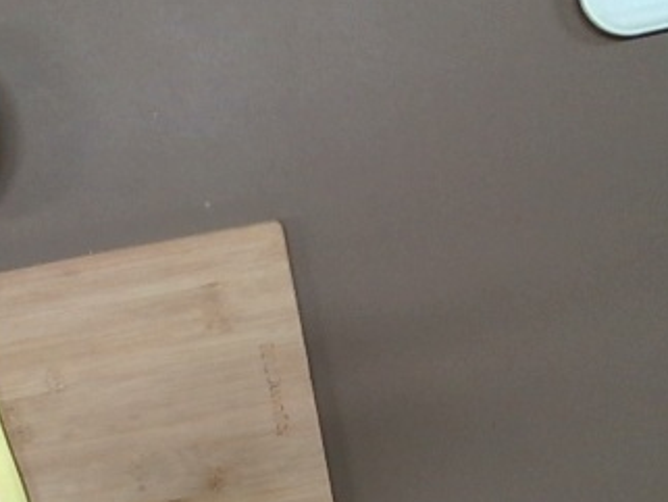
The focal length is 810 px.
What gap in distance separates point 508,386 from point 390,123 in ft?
0.69

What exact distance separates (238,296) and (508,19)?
10.64 inches

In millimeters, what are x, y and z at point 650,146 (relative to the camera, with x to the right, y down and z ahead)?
(221, -73, 606)

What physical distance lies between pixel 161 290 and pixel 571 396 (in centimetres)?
30.9

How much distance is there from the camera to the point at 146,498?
0.57m

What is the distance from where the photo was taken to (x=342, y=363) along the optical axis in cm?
59.2

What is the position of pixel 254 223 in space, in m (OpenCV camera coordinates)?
(-0.058, -0.019, 0.575)

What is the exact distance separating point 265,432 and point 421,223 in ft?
0.61

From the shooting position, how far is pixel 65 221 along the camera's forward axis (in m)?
0.56

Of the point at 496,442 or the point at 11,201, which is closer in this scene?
the point at 11,201

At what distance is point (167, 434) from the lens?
0.57 m

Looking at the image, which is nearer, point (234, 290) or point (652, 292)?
point (234, 290)

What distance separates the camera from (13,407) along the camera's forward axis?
552mm

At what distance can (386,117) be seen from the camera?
580mm

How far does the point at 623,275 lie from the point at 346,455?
23.8cm

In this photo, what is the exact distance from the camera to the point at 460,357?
0.60 metres

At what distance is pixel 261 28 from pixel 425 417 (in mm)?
304

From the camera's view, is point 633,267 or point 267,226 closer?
point 267,226

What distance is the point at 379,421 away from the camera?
1.966 feet

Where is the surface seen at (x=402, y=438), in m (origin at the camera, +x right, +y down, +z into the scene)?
(0.049, 0.138, 0.603)

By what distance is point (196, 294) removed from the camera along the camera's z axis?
56.4cm
